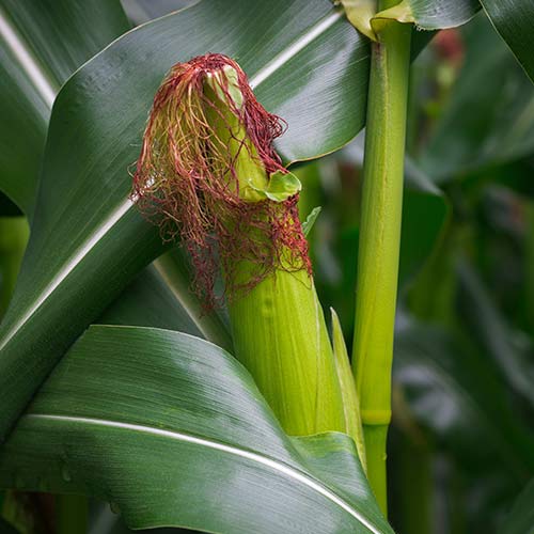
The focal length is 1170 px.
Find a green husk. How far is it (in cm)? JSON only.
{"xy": [279, 304], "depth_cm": 63.8}
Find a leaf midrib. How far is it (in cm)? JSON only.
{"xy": [221, 449], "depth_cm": 60.7}
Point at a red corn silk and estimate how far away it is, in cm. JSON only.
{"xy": [211, 182], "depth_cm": 63.3}
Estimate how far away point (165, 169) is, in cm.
64.5
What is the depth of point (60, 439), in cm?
65.4
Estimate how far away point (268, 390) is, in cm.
64.5
